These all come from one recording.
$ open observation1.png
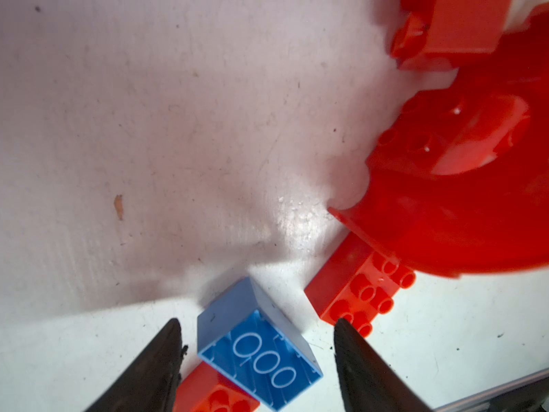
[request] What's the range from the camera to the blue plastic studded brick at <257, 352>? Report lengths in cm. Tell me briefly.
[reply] 9.9 cm or so.
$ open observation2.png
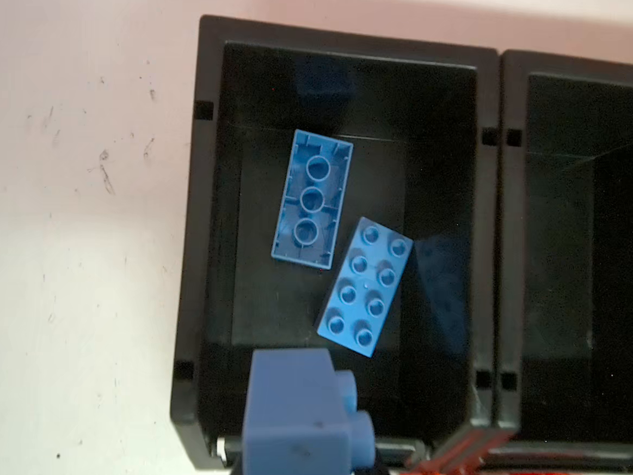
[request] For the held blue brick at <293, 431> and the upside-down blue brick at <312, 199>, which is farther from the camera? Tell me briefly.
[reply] The upside-down blue brick, it's more distant.
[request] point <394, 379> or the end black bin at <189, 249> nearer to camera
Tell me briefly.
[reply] The end black bin at <189, 249> is closer.
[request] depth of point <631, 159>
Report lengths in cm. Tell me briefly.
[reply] 21.8 cm, roughly.
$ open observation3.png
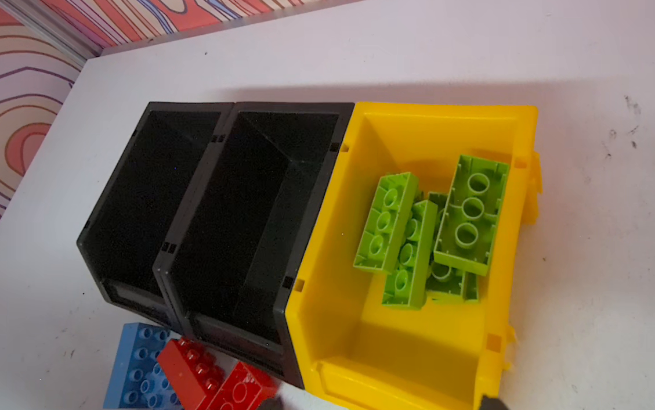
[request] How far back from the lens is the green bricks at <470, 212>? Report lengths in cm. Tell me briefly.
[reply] The camera is 23.4 cm from the green bricks at <470, 212>.
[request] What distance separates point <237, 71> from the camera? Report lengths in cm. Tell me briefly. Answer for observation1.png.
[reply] Approximately 8.4 cm.
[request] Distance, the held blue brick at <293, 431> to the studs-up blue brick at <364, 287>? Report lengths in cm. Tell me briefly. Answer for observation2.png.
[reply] It comes to 13.0 cm.
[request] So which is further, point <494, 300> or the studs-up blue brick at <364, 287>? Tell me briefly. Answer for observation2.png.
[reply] The farther one is the studs-up blue brick at <364, 287>.
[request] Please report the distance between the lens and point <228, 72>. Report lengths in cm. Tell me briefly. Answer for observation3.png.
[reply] About 51.8 cm.
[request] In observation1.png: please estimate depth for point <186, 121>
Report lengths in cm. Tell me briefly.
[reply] About 8.4 cm from the camera.
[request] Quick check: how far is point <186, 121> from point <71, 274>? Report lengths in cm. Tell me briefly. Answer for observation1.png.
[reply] It's about 7.6 cm.
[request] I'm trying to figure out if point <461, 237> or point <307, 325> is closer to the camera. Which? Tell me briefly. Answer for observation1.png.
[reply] Point <461, 237>, I think.
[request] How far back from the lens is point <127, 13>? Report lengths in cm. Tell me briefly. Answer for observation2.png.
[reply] 21.8 cm from the camera.
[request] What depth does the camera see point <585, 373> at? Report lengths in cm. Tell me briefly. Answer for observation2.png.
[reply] The camera is 22.7 cm from point <585, 373>.
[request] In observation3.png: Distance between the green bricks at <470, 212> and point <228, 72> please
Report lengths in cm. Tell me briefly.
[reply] I get 38.9 cm.
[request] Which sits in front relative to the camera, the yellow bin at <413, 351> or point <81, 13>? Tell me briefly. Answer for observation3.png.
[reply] The yellow bin at <413, 351>, by the look of it.
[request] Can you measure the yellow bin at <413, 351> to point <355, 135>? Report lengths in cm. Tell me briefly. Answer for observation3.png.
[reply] About 14.4 cm.
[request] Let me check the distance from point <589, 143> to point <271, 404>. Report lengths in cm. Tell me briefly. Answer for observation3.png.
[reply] It comes to 27.8 cm.
